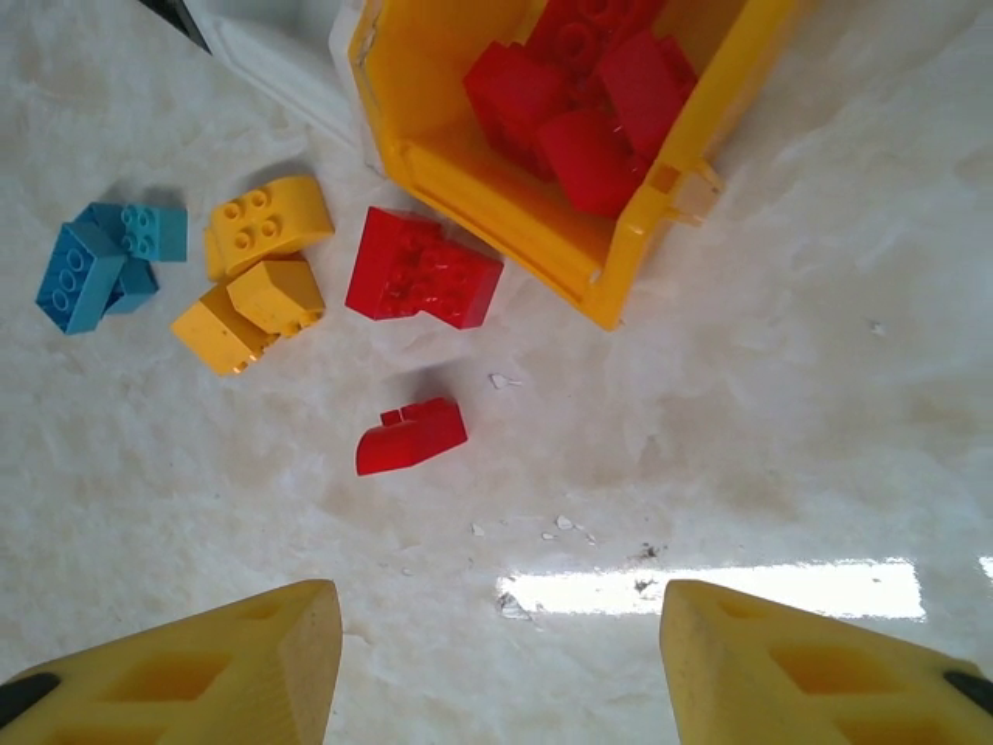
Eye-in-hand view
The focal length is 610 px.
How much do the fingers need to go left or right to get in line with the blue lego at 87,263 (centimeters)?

left by 24.3 cm

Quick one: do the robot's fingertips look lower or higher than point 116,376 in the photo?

lower

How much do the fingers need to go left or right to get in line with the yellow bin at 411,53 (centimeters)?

left by 3.0 cm

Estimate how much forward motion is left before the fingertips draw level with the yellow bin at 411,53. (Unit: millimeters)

176 mm

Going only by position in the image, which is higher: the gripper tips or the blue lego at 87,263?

the blue lego at 87,263

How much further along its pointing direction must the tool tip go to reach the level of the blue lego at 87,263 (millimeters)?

286 mm

